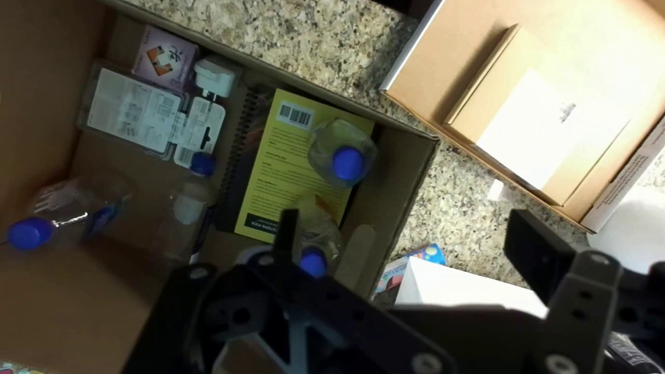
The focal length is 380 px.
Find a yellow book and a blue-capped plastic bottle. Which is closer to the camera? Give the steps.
Yellow book: pixel (284, 178), depth ≈ 52.2 cm
Blue-capped plastic bottle: pixel (343, 148), depth ≈ 34.2 cm
Depths: 34.2 < 52.2
Closer: blue-capped plastic bottle
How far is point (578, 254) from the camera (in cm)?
12.1
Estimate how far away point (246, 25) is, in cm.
51.6
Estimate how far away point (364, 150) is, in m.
0.378
